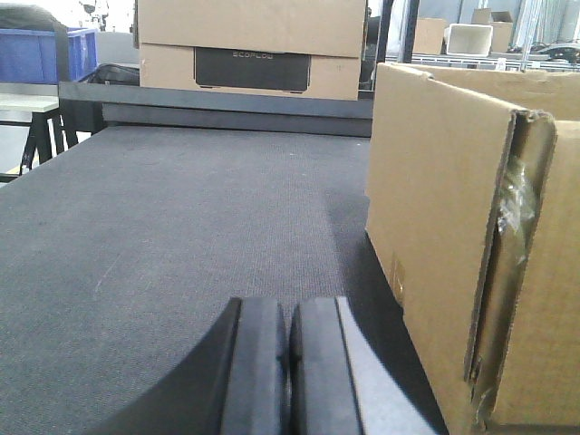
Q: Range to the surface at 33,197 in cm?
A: 57.7
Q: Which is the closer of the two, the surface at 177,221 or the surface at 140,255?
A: surface at 140,255
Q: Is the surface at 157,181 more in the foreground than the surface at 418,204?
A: no
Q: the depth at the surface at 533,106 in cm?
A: 47.7
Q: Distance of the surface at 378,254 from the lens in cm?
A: 46.6
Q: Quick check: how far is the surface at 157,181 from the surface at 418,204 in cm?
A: 43.7
